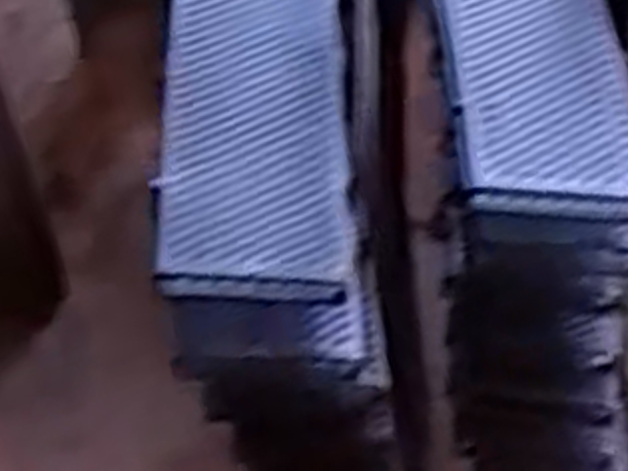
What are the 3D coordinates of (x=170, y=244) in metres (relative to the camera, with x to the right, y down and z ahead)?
(-0.108, 0.006, 1.028)

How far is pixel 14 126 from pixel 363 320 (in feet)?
2.327

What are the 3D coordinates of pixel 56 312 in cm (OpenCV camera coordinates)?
(-30.4, 9.0, 162.8)

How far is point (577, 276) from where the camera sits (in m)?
1.156

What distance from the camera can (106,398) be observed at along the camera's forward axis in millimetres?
1484

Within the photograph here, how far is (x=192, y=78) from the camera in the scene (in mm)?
1121

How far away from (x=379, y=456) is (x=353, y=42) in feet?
1.229

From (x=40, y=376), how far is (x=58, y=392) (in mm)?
29

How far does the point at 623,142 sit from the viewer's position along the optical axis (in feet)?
3.597

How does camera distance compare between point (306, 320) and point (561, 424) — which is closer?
point (306, 320)

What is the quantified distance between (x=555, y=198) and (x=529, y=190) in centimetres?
2.3

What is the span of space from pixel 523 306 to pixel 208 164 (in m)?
0.314

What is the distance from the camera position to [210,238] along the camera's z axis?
1040mm

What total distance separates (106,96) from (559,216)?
978 mm

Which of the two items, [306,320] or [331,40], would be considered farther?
[331,40]

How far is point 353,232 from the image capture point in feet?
3.519

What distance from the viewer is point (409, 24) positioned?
1332 millimetres

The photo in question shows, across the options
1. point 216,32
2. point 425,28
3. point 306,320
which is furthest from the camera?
point 425,28

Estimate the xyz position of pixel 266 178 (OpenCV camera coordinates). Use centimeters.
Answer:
(-3.8, -4.5, 108.0)

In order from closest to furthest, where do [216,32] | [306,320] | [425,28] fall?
[306,320] < [216,32] < [425,28]

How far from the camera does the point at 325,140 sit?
1106 millimetres

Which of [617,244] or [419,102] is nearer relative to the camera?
[617,244]

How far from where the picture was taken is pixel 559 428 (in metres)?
1.259
